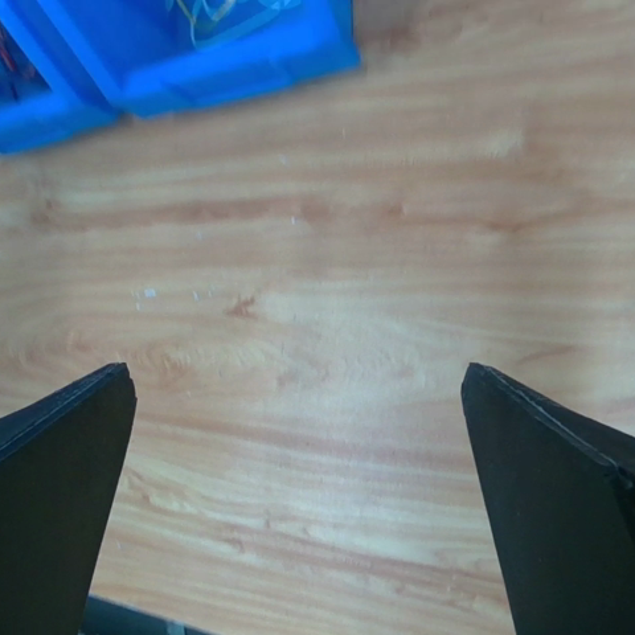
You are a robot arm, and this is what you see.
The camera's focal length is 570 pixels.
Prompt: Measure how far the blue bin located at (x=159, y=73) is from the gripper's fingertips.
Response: Close to 0.252 metres.

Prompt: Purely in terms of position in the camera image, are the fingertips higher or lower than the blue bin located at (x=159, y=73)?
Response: In the camera image, the fingertips appear lower than the blue bin located at (x=159, y=73).

